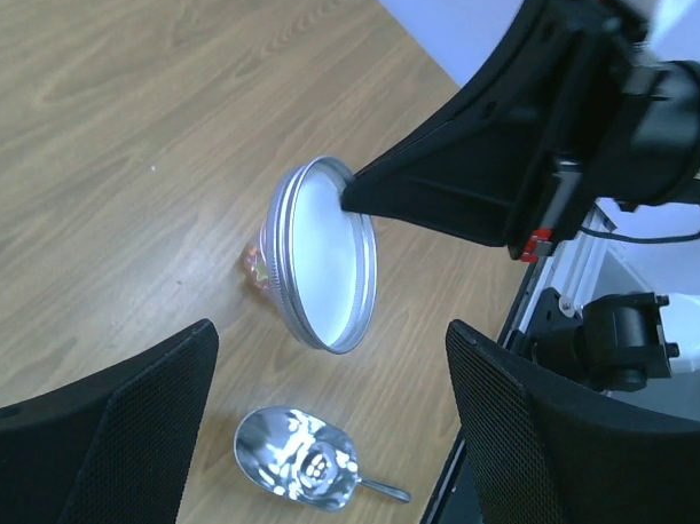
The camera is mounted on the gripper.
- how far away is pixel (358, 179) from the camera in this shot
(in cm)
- About 21.6 centimetres from the camera.
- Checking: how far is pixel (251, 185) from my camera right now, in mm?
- I'd estimate 421 millimetres.
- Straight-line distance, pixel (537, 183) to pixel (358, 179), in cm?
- The distance is about 8.0 centimetres.
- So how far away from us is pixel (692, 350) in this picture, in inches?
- Roughly 15.0 inches.
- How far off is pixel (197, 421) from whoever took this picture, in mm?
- 129 millimetres from the camera.
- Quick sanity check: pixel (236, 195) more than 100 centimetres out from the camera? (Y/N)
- N
